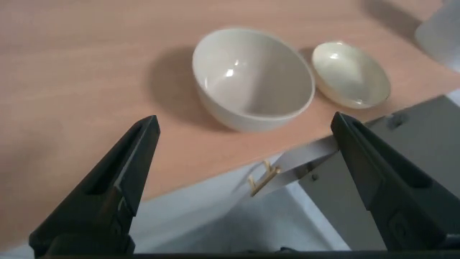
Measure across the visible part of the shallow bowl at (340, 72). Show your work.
Actual size ≈ 12.9 cm
Endpoints: (312, 54), (385, 100)
Size in the image = √((385 − 312)² + (100 − 54)²) = 86 px
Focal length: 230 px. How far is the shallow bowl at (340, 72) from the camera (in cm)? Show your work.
Distance from the camera = focal length × actual size ÷ size in the image = 230 × 12.9 ÷ 86 = 34.5 cm
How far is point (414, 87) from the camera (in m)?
0.403
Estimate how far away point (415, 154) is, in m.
0.583
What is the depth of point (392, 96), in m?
0.370
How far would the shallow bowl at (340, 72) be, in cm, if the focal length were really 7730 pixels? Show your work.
Distance from the camera = focal length × actual size ÷ size in the image = 7730 × 12.9 ÷ 86 = 1159.5 cm
